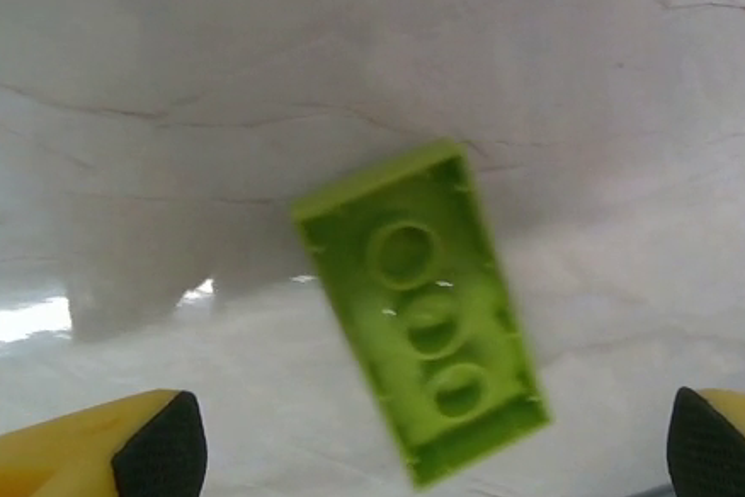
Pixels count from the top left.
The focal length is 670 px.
Query: Edge to edge, how wide is the lime green brick @ 397,237? Reply in plain English.
Result: Something like 3.0 cm.
Query: Depth reading at the lime green brick @ 397,237? Reply in plain English.
Result: Close to 11.8 cm.
